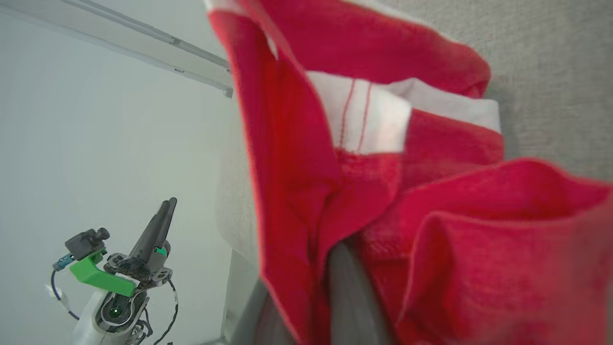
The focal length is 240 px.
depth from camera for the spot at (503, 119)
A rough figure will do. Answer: The spot at (503, 119) sits 0.13 m from the camera.
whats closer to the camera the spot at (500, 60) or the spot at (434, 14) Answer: In the depth comparison of the spot at (500, 60) and the spot at (434, 14), the closer one is the spot at (500, 60).
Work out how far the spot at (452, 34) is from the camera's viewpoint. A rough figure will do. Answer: From the lens, the spot at (452, 34) is about 0.15 m away.
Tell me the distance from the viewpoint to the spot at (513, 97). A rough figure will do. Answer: The distance between the lens and the spot at (513, 97) is 0.12 m.
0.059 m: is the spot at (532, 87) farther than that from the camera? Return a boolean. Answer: True
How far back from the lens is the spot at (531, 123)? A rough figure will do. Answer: The camera sees the spot at (531, 123) at a depth of 0.12 m.
